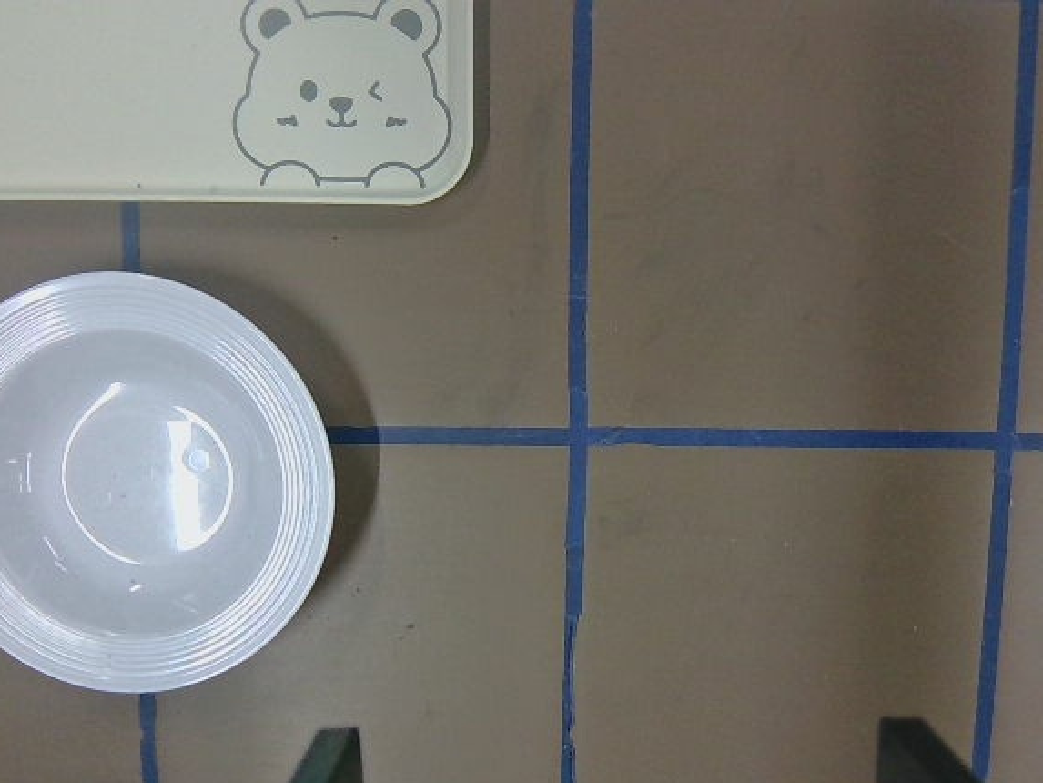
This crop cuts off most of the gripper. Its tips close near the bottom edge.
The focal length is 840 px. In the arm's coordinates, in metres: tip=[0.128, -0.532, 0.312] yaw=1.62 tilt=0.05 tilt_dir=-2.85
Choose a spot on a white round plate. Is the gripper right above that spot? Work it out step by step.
White round plate: pixel (150, 465)
Going straight down, the gripper lands at: (582, 515)
Gap right in the picture ~ -0.238 m
Gap up in the picture ~ 0.032 m
Picture right, in the arm's axes = (cos(yaw), sin(yaw)) = (cos(1.62), sin(1.62)) = (-0.049, 0.999)
Picture up, in the arm's axes = (-sin(yaw), cos(yaw)) = (-0.999, -0.049)
Move = gap right * picture right + gap up * picture up = -0.238 * (-0.049, 0.999) + 0.032 * (-0.999, -0.049) = (-0.020, -0.239) m
Target = tip + move = (0.128, -0.532) + (-0.020, -0.239) = (0.108, -0.771) m
Distance to move = sqrt((-0.020)**2 + (-0.239)**2) = 0.240 m
Lined up (within 0.02 m)? 0.240 >= 0.02, so no
